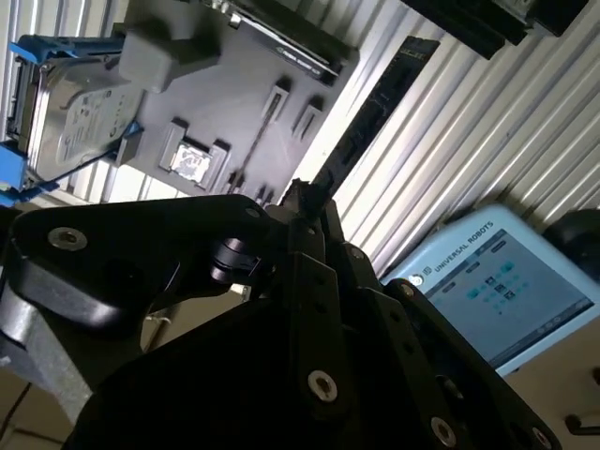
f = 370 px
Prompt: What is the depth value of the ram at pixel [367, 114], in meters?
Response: approximately 0.140 meters

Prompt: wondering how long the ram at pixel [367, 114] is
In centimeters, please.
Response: approximately 6.2 centimeters

